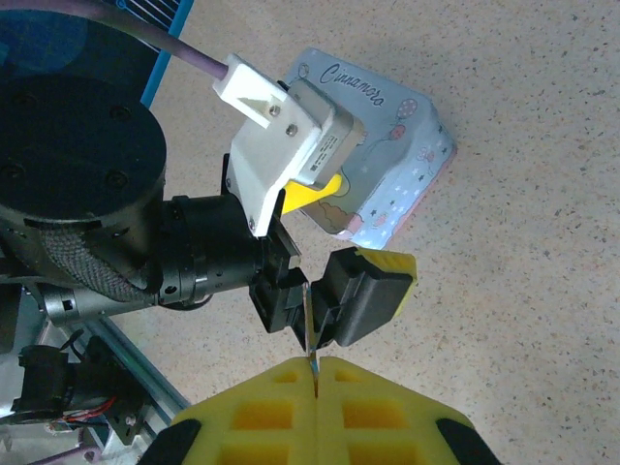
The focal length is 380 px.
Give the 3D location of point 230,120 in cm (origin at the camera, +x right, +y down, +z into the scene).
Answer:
(-12.0, -17.0, 55.7)

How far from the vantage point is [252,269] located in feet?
0.694

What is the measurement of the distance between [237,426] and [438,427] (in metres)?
0.035

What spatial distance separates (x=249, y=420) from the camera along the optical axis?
0.073 meters

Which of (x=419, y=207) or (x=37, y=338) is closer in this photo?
(x=419, y=207)

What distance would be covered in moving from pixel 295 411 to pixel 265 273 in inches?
5.80

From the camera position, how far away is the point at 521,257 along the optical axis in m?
0.285

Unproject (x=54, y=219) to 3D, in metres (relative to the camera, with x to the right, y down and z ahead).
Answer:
(-0.073, -0.005, 0.106)

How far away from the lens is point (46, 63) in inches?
25.89

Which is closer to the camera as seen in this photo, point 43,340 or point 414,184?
point 414,184

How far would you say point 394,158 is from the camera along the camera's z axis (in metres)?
0.285

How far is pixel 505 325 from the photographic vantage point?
28.0cm

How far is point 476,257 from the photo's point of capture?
30.5 centimetres

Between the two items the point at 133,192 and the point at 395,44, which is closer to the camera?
the point at 133,192

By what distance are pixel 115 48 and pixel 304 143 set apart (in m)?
0.747

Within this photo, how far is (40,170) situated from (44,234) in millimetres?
19

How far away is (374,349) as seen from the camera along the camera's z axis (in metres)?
0.335

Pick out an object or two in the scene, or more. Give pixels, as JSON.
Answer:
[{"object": "key", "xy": [310, 325]}]
